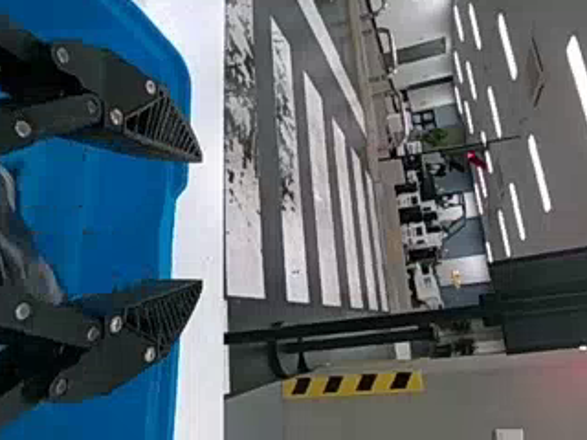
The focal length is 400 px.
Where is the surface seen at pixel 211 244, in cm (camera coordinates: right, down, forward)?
(-9.4, 2.9, 47.9)

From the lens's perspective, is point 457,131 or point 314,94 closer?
point 314,94

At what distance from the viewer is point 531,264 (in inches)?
54.56

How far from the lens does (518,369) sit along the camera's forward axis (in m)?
1.872

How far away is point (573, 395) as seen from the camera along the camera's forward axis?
1.756 metres

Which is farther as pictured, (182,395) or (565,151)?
(565,151)

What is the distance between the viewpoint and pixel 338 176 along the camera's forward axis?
14.606 feet

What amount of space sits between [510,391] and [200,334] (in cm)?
198.1

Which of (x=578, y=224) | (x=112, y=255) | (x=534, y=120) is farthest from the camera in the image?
(x=534, y=120)

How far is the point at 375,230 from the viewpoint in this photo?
626.8 cm

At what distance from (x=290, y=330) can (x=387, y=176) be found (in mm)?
6043

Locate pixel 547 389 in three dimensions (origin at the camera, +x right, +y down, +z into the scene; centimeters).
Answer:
(122.1, 82.0, 180.1)

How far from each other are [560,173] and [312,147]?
11.566 ft

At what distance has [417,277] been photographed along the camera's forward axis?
8627mm

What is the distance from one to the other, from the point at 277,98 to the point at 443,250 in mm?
6467

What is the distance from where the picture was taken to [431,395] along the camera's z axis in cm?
199.4

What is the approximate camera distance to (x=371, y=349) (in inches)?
179.44

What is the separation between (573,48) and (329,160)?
111.17 inches

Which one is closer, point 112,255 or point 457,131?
point 112,255

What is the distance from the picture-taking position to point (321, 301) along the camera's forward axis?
3244 mm

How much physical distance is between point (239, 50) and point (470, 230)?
7.062 m

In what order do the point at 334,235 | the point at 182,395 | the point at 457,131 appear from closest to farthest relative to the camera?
the point at 182,395 < the point at 334,235 < the point at 457,131

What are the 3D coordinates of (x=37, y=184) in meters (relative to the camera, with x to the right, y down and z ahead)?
(-0.179, -0.025, 0.296)
